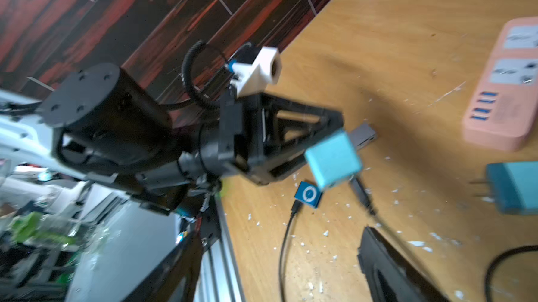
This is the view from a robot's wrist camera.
Operator: Horizontally speaking, is the pink power strip between the teal cube charger and the right edge of the image?
Robot: yes
Operator: If a detector's box for the teal cube charger landed squarely on the pink power strip, is the box displaced to the right or left of where it belongs?
Robot: right
Operator: If this photo were rotated 360 degrees, which side would the black USB plug be on, right or left?
Robot: right
Operator: Scanning the photo bottom row first and moving up, which gets encountered later, the pink power strip or the black USB plug?
Robot: the pink power strip
